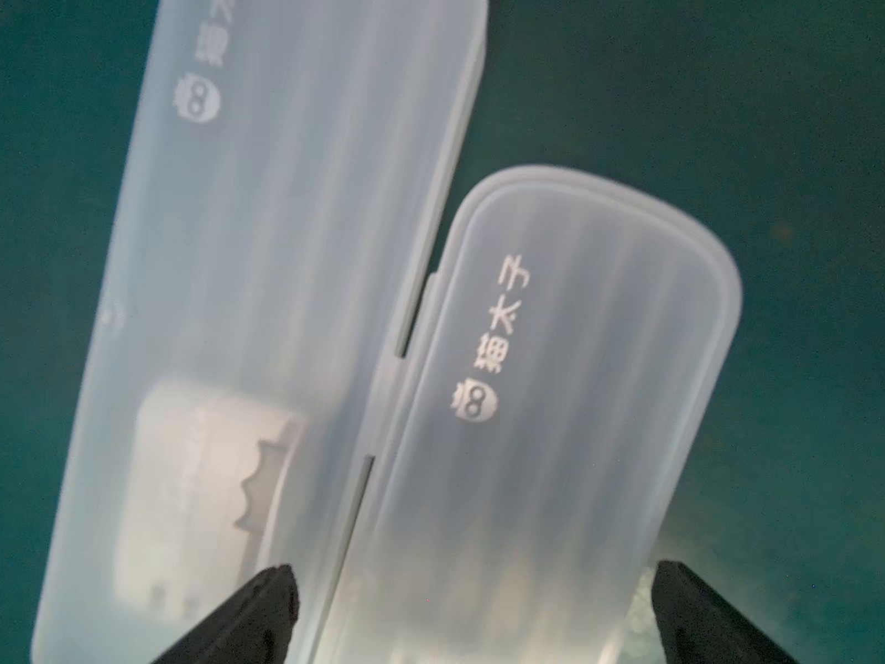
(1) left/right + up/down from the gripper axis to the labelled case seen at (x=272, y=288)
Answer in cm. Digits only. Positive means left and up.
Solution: [+5.5, +5.7]
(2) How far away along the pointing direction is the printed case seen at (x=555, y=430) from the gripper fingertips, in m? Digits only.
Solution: 0.020
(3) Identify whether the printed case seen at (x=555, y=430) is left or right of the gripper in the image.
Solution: right
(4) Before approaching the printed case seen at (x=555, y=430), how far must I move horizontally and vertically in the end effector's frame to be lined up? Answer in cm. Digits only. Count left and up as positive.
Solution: [-2.1, +2.3]
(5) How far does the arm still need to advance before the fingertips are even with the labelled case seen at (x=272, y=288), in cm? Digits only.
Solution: 3.4
